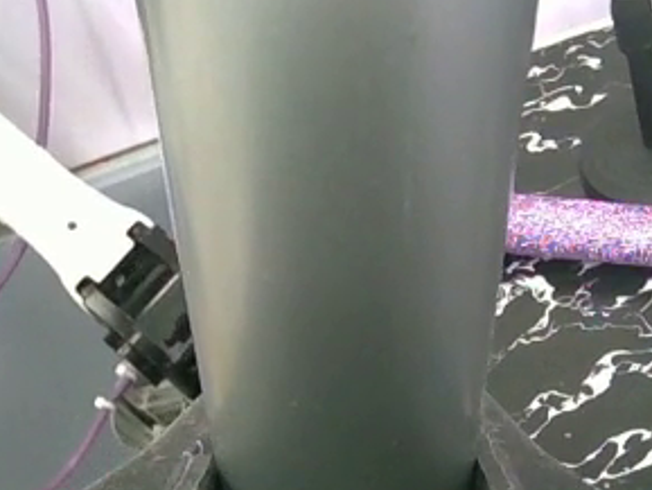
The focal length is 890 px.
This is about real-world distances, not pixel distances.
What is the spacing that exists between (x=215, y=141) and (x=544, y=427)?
493 mm

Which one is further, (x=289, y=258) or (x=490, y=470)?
(x=490, y=470)

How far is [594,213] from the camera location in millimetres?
562

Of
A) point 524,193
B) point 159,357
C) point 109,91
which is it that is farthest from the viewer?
point 109,91

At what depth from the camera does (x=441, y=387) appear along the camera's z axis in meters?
0.086

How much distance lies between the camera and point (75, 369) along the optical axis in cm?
73.1

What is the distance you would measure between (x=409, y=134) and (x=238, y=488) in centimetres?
5.1

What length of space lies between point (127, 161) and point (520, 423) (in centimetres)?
50.8

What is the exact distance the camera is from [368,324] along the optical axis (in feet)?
0.254

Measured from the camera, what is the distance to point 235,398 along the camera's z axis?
89mm

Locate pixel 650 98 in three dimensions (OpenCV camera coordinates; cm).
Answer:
(21.0, -9.4, 56.7)

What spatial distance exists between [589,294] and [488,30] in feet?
1.746

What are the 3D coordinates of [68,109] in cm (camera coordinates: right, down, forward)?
(-24.4, -12.8, 85.6)

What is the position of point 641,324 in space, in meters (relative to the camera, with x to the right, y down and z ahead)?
(0.197, 0.049, 0.542)

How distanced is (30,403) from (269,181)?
28.09 inches

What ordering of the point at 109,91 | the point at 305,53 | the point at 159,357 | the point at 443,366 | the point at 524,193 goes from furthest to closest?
1. the point at 109,91
2. the point at 524,193
3. the point at 159,357
4. the point at 443,366
5. the point at 305,53

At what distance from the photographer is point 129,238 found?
552mm

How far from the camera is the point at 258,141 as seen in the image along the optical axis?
0.068m

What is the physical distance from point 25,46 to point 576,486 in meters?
0.792

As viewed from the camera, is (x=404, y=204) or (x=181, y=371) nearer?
(x=404, y=204)

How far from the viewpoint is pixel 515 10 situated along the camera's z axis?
67mm

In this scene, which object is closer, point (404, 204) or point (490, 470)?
point (404, 204)

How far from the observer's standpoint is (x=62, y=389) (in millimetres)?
725
